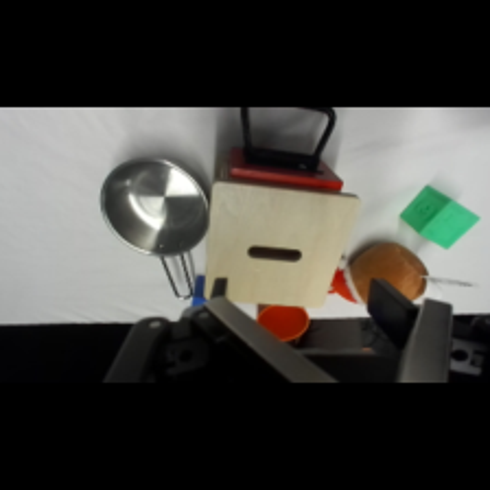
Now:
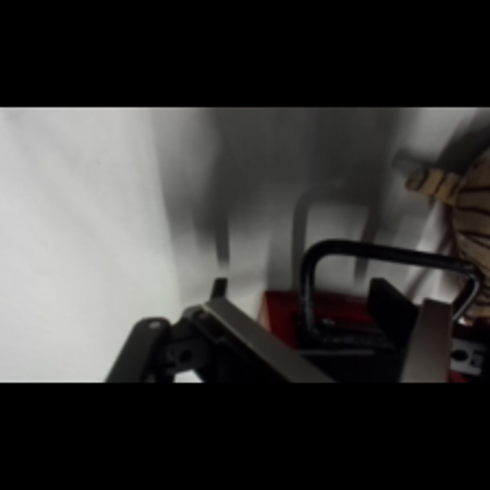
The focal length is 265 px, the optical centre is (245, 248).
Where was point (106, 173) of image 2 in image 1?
out of view
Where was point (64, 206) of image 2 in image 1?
out of view
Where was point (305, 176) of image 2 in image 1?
out of view
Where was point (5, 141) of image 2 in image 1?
out of view
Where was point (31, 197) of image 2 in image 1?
out of view
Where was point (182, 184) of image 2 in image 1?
out of view
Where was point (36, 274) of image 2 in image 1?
out of view
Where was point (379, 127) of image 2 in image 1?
out of view
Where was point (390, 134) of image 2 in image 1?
out of view
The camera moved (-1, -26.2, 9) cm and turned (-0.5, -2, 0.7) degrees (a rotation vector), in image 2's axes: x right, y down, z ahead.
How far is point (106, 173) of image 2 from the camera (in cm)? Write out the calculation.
In image 1: out of view, so can't triangulate
Depth: about 14.4 cm
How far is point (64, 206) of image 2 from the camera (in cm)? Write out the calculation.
In image 1: out of view, so can't triangulate
Depth: about 15.4 cm
